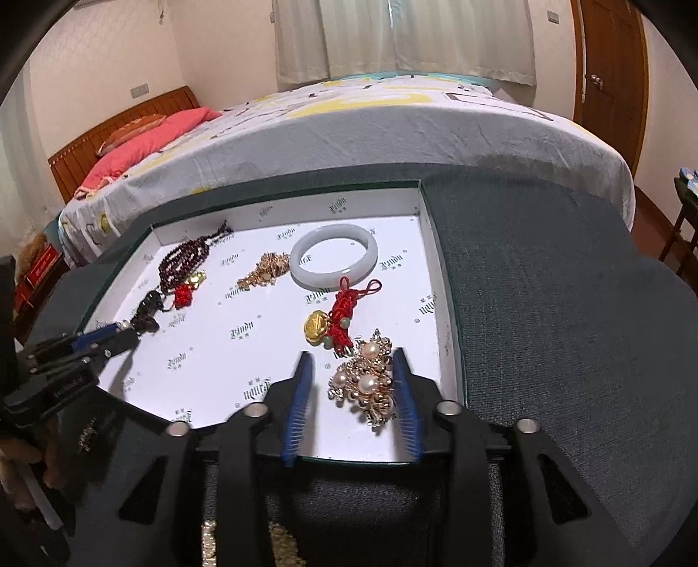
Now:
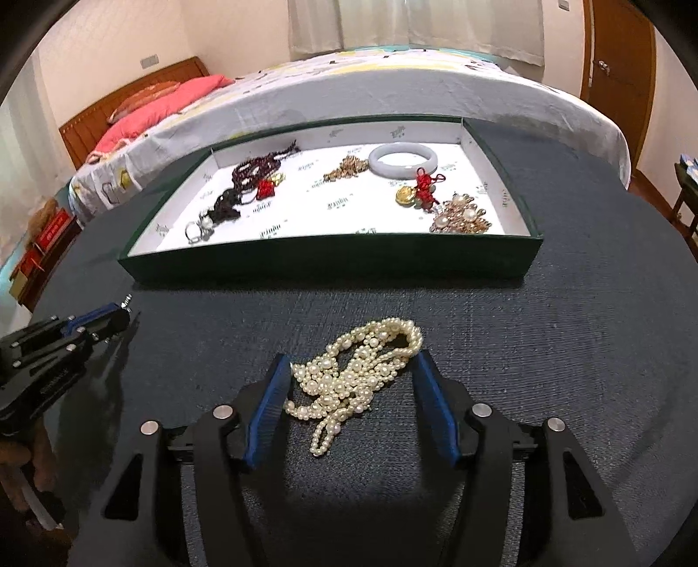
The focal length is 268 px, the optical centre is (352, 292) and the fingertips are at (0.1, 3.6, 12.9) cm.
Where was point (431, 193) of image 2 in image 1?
[342, 332]
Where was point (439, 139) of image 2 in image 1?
[390, 211]
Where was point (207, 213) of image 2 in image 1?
[132, 319]
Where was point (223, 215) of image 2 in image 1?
[143, 325]
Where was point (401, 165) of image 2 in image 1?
[321, 273]
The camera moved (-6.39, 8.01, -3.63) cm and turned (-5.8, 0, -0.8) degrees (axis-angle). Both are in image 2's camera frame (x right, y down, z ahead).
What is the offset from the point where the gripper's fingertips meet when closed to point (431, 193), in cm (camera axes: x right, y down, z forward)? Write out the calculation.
In image 1: (342, 332)
Lens distortion: small
With the camera's turn undone = (342, 332) rotated by (5.8, 0, 0.8) degrees = (342, 304)
Parallax in y = 304 - 193 = 111 px
Pixels from centre = 304 - 292 = 12 px
Depth = (focal length * move down - pixels from centre * move ahead) / parallax = (268 * 8.01 - 12 * (-3.63)) / 111 = (2146.68 - (-43.56)) / 111 = 2190.24 / 111 = 19.7 cm
Right of the camera ~ 6.2 cm
Down from the camera ~ -7.8 cm
Offset = (right, down, depth) - fingertips = (6.2, -7.8, 19.7) - (0.1, 3.6, 12.9) = (6.1, -11.4, 6.8) cm
Between the fingers? no
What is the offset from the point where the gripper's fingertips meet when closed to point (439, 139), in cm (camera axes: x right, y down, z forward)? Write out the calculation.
In image 1: (390, 211)
Lens distortion: too large to triangulate
Depth ~ 25.9 cm
Right of the camera ~ 9.9 cm
Down from the camera ~ -17.5 cm
Offset = (right, down, depth) - fingertips = (9.9, -17.5, 25.9) - (0.1, 3.6, 12.9) = (9.8, -21.1, 13.0) cm
Between the fingers? no
